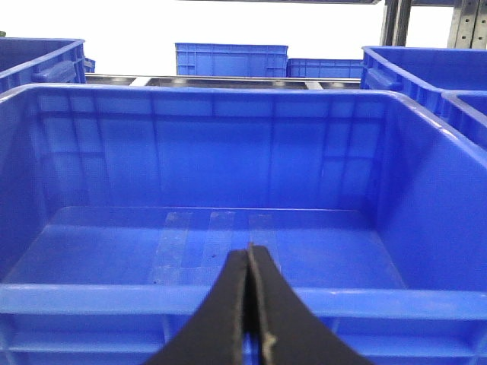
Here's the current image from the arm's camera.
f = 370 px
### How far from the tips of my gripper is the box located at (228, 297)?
3 cm.

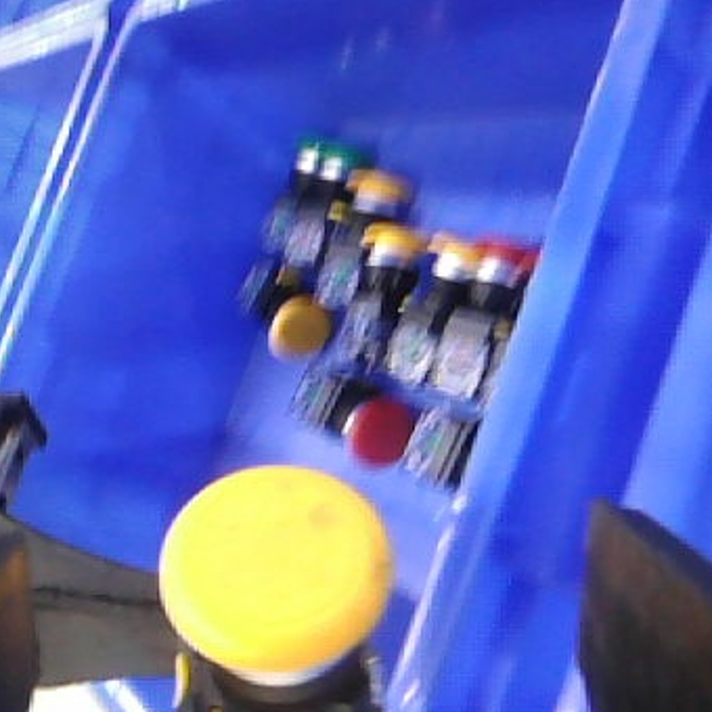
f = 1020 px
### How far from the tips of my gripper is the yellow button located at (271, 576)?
5 cm.

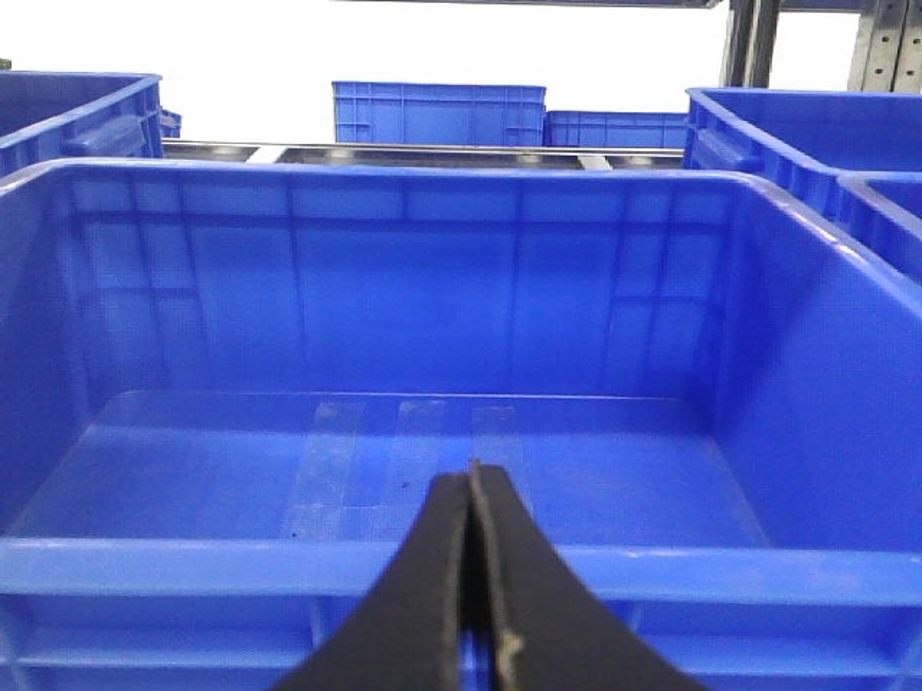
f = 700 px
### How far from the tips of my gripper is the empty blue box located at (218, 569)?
6 cm.

